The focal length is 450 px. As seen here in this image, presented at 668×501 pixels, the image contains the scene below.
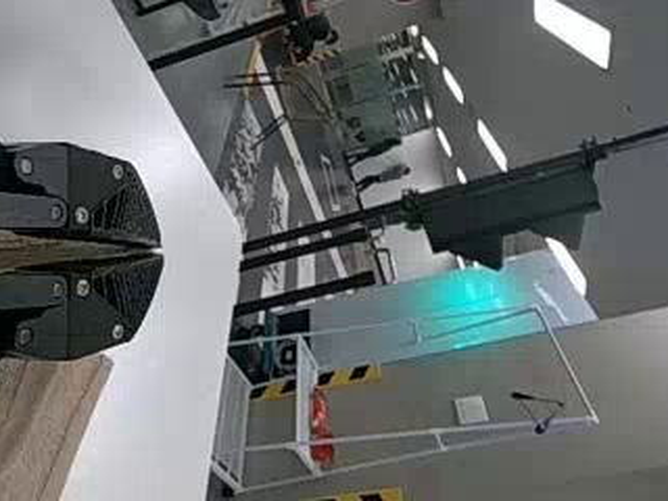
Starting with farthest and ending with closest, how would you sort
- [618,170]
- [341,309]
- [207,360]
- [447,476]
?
[618,170] → [341,309] → [447,476] → [207,360]

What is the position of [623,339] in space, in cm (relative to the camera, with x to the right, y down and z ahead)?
(130.7, 40.2, 209.9)

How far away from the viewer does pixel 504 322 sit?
234.2 centimetres

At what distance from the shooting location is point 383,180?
6071 mm

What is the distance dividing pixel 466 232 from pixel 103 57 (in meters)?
1.745

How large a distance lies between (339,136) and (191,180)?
5.508m

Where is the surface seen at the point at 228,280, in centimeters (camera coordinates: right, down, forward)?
(-15.3, 4.4, 64.9)

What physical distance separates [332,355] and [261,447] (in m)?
0.818

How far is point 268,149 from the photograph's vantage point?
13.664ft

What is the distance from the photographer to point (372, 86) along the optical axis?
574.5 centimetres

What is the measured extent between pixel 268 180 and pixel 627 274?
301.1 cm

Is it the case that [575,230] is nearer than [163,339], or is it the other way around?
[163,339]

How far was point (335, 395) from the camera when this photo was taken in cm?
231.8

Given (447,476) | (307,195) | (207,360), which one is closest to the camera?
(207,360)

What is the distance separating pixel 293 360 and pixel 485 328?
1064 millimetres

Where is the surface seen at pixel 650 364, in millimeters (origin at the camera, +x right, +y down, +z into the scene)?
(1344, 485, 1977)

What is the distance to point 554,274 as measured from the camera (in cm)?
252.2

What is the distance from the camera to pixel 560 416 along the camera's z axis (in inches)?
75.69

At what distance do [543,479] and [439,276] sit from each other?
4.102 ft

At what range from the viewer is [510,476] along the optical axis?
1.812 meters

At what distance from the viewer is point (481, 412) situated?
2.029m

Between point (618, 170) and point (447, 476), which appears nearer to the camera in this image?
point (447, 476)

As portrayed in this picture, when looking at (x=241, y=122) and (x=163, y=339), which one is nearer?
(x=163, y=339)
